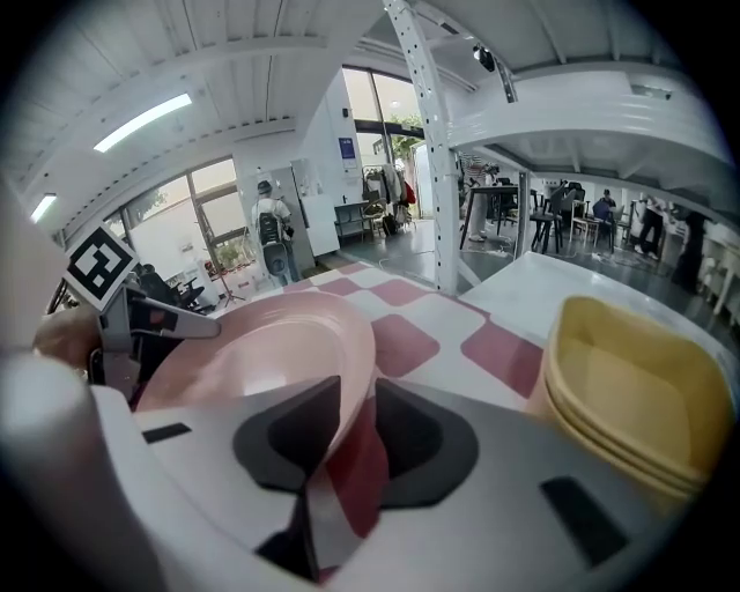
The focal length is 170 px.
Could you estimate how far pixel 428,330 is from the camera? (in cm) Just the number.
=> 17.9
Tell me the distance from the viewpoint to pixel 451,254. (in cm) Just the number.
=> 32.9
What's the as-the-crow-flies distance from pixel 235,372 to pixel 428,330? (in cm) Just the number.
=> 20.6
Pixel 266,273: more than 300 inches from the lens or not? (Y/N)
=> N
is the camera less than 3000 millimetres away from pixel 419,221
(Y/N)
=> N
